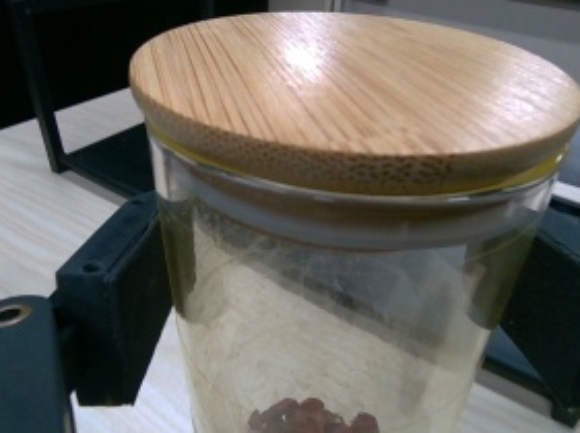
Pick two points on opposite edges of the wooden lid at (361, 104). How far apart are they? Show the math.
Physical size ≈ 5.7 cm
Endpoints: (133, 85), (577, 122)
Apparent size = √((577 − 133)² + (122 − 85)²) = 446 px
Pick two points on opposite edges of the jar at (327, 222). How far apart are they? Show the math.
Physical size ≈ 5.2 cm
Endpoints: (162, 222), (535, 222)
Apparent size = 535 − 162 = 373 px
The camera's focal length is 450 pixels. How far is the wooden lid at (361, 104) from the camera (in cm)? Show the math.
Depth = focal length × physical size ÷ apparent size = 450 × 5.7 ÷ 446 = 5.8 cm
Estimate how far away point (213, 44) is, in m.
0.077
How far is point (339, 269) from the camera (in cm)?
5.4
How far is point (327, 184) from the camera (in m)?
0.048
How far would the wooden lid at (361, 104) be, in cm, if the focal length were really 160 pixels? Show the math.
Depth = focal length × physical size ÷ apparent size = 160 × 5.7 ÷ 446 = 2.0 cm
